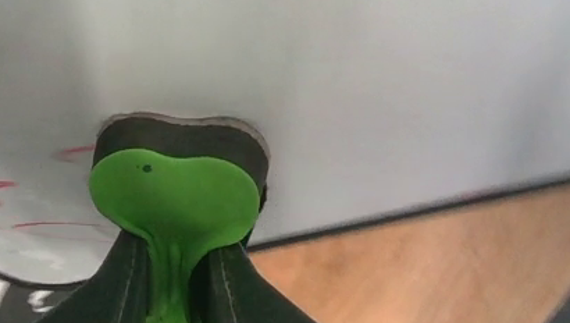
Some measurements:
Q: Any green eraser in view?
A: yep
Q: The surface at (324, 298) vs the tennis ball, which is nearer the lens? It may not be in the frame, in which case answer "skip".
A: skip
